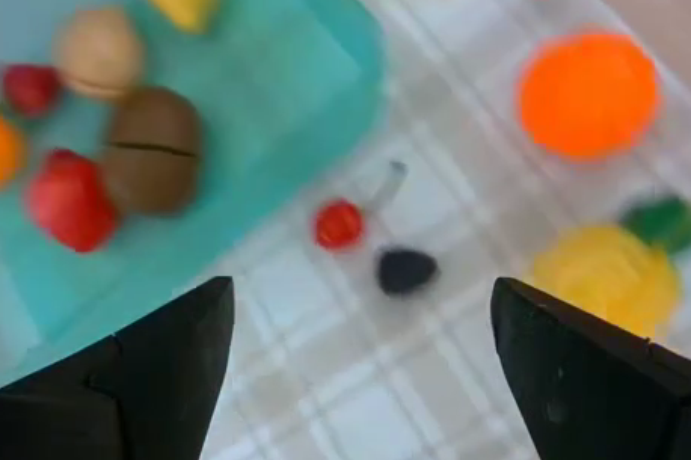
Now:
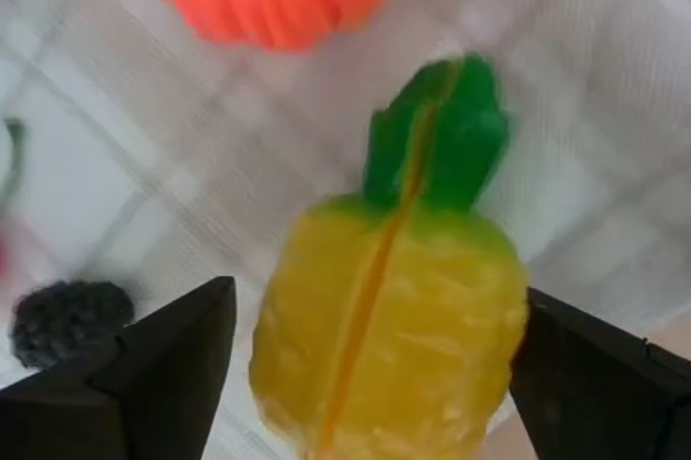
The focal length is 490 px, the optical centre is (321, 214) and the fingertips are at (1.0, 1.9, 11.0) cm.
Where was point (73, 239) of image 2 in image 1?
[407, 230]
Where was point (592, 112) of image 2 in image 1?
out of view
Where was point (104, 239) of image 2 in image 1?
[427, 233]
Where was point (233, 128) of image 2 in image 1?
[520, 193]
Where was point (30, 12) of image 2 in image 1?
[429, 120]
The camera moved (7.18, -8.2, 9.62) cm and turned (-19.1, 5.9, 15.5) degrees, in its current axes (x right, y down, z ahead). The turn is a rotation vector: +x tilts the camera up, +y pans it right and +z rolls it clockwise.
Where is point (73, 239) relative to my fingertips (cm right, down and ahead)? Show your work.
Same point in image 1: (407, 230)
Lens distortion: small
Corrected for the turn = (407, 230) rotated by (19.1, -5.9, -15.5) degrees = (337, 47)
Shift in x = 337 - 73 = 264 px
Pixels from centre = 337 - 321 = 16 px
Depth = (focal length * move right - pixels from centre * move ahead) / shift = (490 * 7.18 - 16 * 9.62) / 264 = (3518.2 - 153.92) / 264 = 3364.28 / 264 = 12.7 cm
Right of the camera = (x - centre x) * depth / focal length = (73 - 321) * 12.7 / 490 = -6.4 cm
Down from the camera = (y - centre y) * depth / focal length = (239 - 214) * 12.7 / 490 = 0.6 cm
Offset = (right, down, depth) - fingertips = (-6.4, 0.6, 12.7) - (1.0, 1.9, 11.0) = (-7.4, -1.3, 1.7) cm
Between the fingers? no
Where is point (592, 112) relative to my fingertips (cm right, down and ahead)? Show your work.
Same point in image 1: out of view, so can't triangulate
Estimated depth: about 9.5 cm
Right of the camera = (x - centre x) * depth / focal length = (592 - 321) * 9.5 / 490 = 5.3 cm
Down from the camera = (y - centre y) * depth / focal length = (112 - 214) * 9.5 / 490 = -2.0 cm
Offset = (right, down, depth) - fingertips = (5.3, -2.0, 9.5) - (1.0, 1.9, 11.0) = (4.3, -3.9, -1.5) cm
Between the fingers? no
